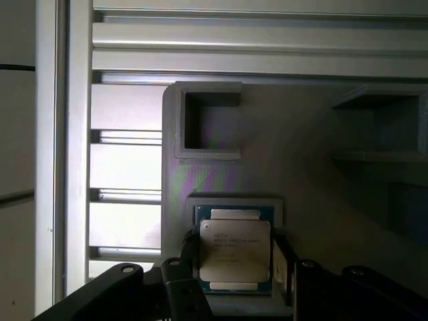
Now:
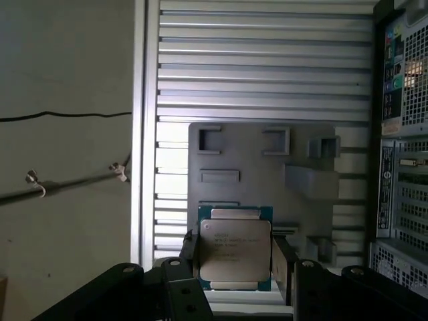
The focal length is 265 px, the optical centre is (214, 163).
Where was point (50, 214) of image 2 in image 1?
[15, 228]
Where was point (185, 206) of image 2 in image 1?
hidden
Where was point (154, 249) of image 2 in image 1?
out of view
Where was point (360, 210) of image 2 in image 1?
out of view
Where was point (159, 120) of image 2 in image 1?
[100, 82]
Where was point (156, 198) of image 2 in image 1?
[94, 252]
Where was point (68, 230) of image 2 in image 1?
hidden
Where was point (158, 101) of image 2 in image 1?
[95, 39]
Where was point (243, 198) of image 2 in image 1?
hidden
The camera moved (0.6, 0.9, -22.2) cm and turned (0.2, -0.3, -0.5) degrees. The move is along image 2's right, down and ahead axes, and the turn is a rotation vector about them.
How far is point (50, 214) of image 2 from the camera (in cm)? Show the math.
Same point in image 1: (15, 228)
Lens distortion: small
Corrected for the turn = (15, 228) rotated by (-0.2, 0.3, 0.5) degrees = (16, 227)
Shift in x = 16 - 50 = -34 px
Pixels from centre = 16 - 214 = -198 px
Depth = (focal length · move right - pixels from centre · move ahead) / shift = (265 · 0.6 - (-198) · (-22.2)) / (-34) = (159 - 4395.6) / (-34) = -4236.6 / (-34) = 124.6 cm
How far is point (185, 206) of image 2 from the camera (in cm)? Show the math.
Same point in image 1: hidden, so can't triangulate
Estimated depth ≈ 40.4 cm
